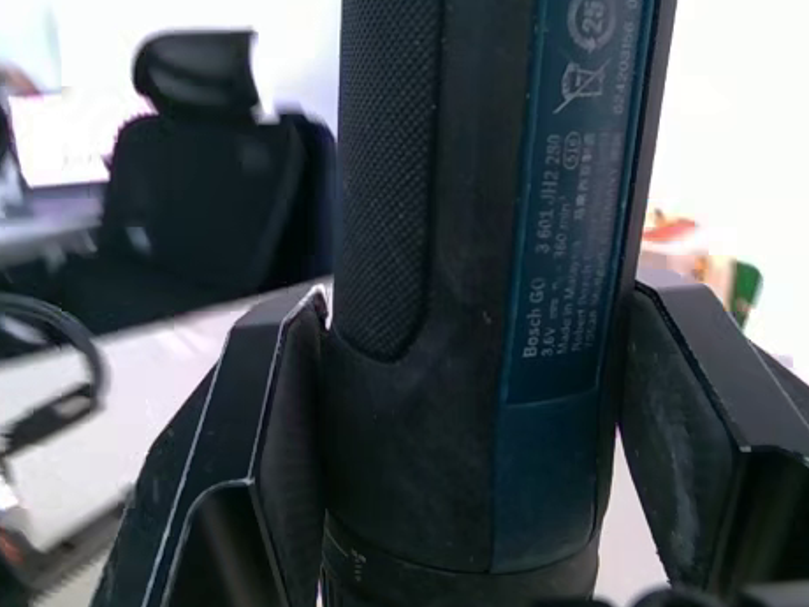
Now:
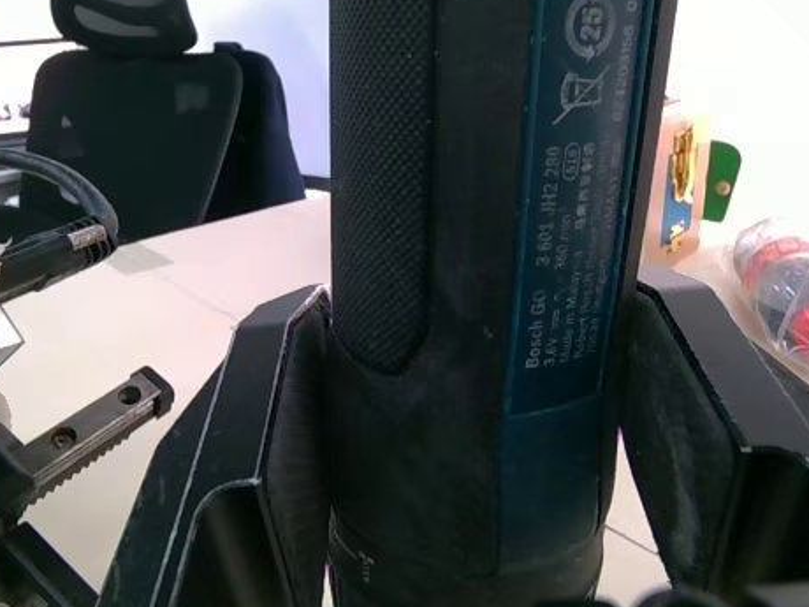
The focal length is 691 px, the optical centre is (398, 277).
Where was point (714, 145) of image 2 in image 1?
[735, 265]
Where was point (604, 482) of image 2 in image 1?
on the gripper
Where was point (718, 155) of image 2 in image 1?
[738, 275]
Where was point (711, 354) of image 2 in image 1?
on the gripper
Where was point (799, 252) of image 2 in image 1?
hidden
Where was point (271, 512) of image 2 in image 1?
on the gripper
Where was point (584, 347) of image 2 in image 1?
on the gripper
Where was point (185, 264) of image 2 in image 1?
hidden
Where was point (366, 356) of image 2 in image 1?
on the gripper
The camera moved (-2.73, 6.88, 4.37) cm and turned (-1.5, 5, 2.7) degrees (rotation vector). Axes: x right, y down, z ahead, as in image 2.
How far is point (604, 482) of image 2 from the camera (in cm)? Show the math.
In image 1: it moves with the camera, so can't triangulate
Estimated depth: about 8.8 cm
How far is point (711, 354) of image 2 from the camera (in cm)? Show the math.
In image 1: it moves with the camera, so can't triangulate
Estimated depth: about 6.9 cm
